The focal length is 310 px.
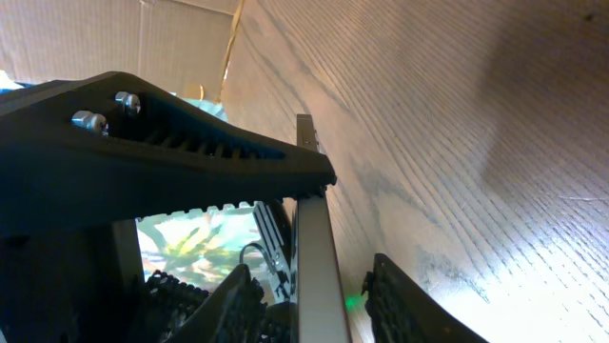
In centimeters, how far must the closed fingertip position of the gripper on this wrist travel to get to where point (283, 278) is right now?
33.4

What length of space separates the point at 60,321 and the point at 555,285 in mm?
240

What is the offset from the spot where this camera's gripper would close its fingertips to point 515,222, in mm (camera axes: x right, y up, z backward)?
(140, 0, -105)

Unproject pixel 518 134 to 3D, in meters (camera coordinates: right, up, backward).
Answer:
(0.140, 0.023, -0.198)

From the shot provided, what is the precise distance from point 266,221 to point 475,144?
331mm

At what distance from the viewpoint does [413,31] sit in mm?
267

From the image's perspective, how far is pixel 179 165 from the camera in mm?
61

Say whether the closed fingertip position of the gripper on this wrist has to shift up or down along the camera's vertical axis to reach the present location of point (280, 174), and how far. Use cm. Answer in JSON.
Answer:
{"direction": "up", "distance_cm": 3.4}

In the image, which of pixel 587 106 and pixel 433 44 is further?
pixel 433 44

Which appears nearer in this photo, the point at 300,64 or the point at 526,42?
the point at 526,42

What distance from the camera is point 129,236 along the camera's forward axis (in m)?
0.131

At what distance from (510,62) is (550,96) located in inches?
1.37

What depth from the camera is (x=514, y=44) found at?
19.9cm

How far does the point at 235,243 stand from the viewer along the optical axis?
1296 mm

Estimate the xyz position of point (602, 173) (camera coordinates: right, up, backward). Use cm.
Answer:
(16.1, -0.2, -16.4)

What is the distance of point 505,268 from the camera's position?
205 millimetres

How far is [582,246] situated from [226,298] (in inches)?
7.86

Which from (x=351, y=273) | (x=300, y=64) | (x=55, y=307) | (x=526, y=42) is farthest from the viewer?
(x=300, y=64)

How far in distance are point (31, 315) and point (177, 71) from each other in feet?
2.288

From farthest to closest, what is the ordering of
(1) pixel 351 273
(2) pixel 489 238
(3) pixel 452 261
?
(1) pixel 351 273
(3) pixel 452 261
(2) pixel 489 238

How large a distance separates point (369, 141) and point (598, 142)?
0.176m

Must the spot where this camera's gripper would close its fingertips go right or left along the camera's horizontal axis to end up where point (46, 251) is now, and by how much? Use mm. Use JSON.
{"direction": "left", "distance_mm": 64}

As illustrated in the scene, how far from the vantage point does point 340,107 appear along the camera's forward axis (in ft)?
1.169

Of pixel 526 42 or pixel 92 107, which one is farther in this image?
pixel 526 42

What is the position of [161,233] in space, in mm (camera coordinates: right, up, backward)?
(-492, -225, -1079)

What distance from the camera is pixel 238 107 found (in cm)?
65.0

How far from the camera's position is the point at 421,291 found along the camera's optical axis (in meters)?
0.075
